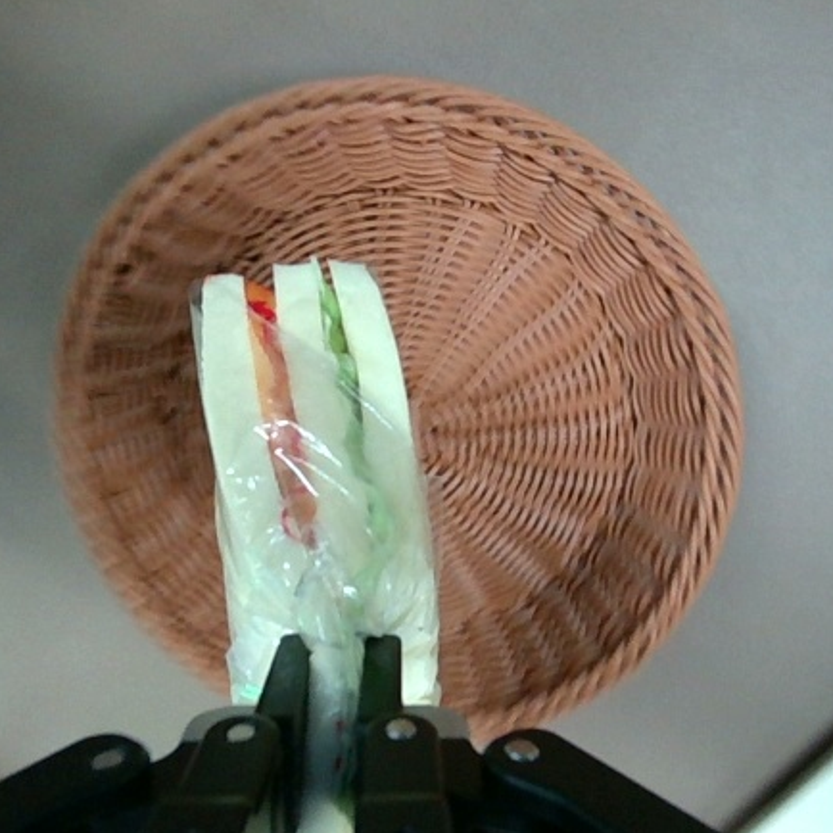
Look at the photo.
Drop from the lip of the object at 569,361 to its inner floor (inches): 1.7
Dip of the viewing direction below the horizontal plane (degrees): 71
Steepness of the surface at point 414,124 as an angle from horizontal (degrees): 58
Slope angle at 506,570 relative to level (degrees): 0
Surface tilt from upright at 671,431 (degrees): 27
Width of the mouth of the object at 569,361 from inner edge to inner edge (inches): 10.5
